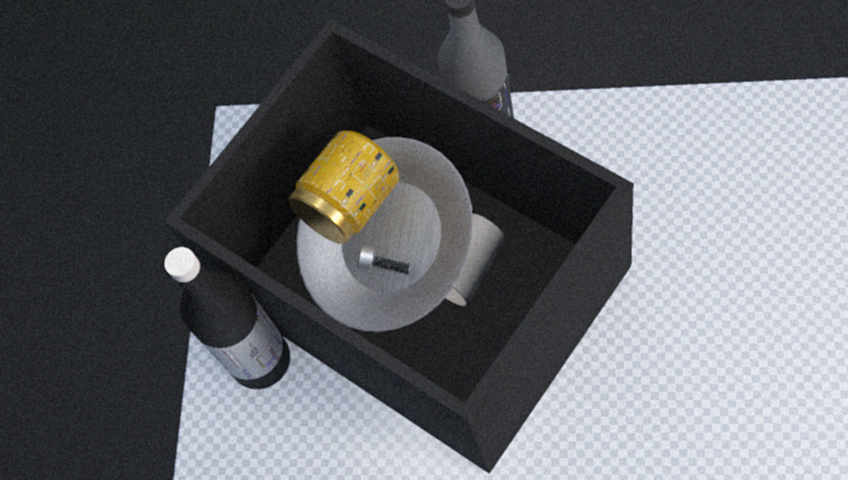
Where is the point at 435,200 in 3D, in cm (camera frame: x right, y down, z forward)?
(1.3, -4.5, 139.1)

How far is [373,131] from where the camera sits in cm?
158.7

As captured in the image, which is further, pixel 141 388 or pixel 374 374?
pixel 141 388

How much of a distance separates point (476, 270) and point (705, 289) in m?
0.27

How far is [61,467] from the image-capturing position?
2.22 metres

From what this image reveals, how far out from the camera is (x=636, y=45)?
2410 millimetres

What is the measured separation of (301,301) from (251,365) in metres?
0.17

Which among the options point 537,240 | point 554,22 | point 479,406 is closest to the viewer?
point 479,406

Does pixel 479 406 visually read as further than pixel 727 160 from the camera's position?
No

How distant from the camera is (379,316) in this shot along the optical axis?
54.29 inches

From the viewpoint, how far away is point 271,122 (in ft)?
4.54

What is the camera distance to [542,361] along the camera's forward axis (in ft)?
4.35

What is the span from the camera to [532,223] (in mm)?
1502

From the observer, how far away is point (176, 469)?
1442 mm

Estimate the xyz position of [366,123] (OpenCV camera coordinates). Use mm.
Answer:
(-74, -150, 1587)

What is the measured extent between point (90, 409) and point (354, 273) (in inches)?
40.61

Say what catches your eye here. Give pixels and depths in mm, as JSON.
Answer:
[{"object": "plate", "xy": [402, 233], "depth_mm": 1402}, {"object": "jar", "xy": [344, 186], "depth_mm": 1331}]

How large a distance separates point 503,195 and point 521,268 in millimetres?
92
